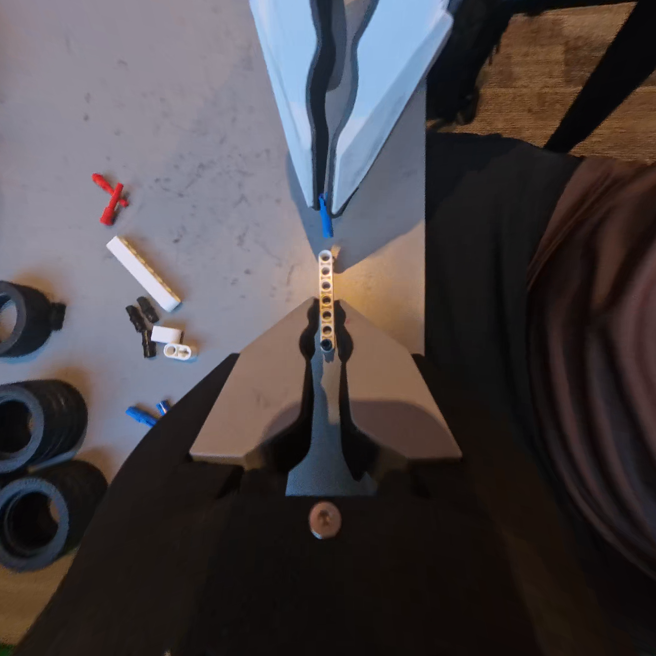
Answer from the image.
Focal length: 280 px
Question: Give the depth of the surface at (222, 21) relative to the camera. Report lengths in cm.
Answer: 17.6 cm

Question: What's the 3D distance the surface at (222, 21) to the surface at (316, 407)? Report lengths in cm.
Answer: 24.8 cm

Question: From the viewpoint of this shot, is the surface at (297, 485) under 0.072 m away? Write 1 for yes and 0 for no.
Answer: 0

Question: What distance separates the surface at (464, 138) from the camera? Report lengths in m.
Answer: 0.264 m

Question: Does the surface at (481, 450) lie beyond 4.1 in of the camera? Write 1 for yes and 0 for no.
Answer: 0

